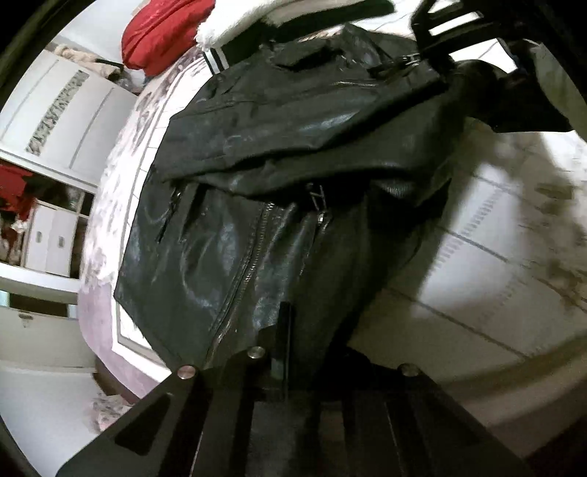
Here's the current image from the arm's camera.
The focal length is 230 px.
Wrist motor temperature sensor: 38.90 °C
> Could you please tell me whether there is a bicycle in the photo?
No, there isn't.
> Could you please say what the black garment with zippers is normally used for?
Wearing as clothing.
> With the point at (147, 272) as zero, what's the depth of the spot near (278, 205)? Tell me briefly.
Something like -91 mm.
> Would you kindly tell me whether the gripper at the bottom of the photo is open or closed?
Closed, gripping black material.
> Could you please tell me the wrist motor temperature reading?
38.90 °C
